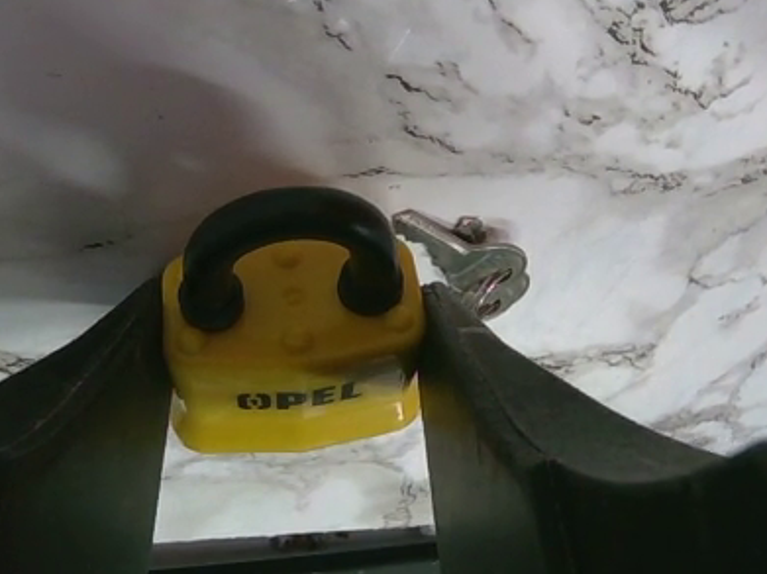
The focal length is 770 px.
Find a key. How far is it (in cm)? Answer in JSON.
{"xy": [485, 273], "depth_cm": 18.3}
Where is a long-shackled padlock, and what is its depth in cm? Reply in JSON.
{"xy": [293, 294], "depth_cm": 13.2}
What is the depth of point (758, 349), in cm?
31.1
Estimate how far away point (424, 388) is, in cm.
11.8
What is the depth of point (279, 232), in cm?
10.8
